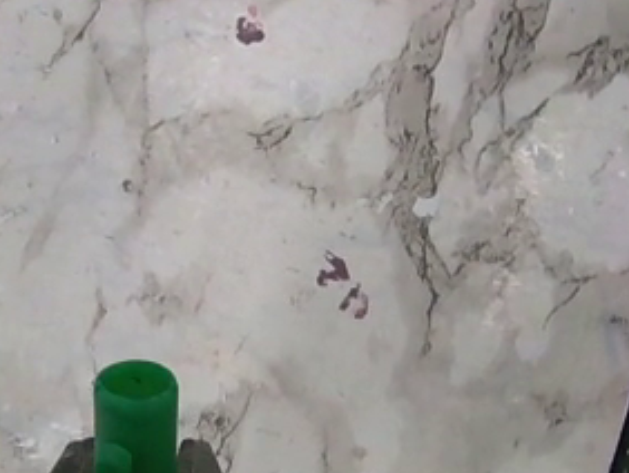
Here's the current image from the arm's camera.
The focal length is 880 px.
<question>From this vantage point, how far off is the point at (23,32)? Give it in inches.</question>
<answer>10.8 inches</answer>
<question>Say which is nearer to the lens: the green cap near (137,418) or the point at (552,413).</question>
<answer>the green cap near (137,418)</answer>
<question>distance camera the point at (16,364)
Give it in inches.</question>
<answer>10.0 inches</answer>
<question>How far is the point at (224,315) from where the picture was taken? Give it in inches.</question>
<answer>10.3 inches</answer>
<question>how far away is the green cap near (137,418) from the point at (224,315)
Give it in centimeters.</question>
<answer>15.7 centimeters</answer>
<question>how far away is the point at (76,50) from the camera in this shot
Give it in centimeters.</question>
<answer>27.5 centimeters</answer>
